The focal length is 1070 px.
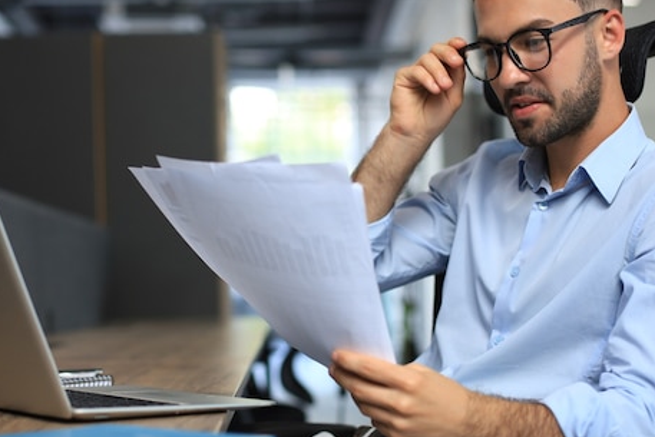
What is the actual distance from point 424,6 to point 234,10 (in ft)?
6.40

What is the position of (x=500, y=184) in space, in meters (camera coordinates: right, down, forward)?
(0.27, -0.05, 1.66)

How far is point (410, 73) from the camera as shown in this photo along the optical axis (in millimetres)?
1654

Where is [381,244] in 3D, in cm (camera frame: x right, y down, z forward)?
(9, 4, 169)

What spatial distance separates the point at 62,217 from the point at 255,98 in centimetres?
1195

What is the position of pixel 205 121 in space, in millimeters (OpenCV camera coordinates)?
(-554, -443, 4866)

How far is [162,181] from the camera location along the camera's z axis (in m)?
1.16

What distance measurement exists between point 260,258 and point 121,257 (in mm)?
3778

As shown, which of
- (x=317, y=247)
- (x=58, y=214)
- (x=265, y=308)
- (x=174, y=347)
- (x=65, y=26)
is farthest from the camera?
(x=65, y=26)

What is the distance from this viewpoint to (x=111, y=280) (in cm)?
477

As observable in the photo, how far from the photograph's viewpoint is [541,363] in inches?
57.1

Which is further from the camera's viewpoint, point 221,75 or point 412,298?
point 412,298

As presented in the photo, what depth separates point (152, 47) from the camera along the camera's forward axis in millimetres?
4901

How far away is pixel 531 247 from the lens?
1.53 meters

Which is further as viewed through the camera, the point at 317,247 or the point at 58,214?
the point at 58,214

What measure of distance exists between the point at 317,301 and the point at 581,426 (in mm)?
328

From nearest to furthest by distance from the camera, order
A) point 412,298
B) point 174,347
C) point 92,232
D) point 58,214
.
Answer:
1. point 174,347
2. point 58,214
3. point 92,232
4. point 412,298

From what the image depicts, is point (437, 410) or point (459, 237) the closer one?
point (437, 410)

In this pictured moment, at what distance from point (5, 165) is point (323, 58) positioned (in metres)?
9.34

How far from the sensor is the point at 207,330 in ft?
11.6

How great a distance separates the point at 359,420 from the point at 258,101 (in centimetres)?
1058

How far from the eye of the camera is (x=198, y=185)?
1106 millimetres

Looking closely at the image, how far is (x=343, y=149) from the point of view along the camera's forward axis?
1574 cm
